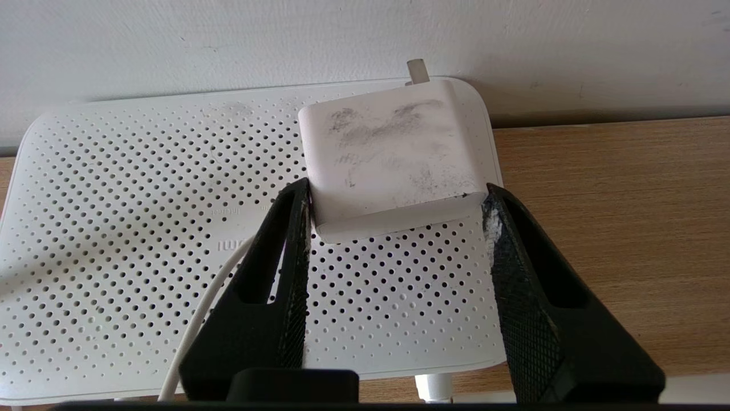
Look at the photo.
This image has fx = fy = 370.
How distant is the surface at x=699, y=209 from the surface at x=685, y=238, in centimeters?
2.3 cm
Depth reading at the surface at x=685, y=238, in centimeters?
20.7 cm
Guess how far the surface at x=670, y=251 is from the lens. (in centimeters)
20.4 cm
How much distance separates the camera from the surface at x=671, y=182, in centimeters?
21.9 cm
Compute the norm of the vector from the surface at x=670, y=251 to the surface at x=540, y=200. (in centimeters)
7.5 cm
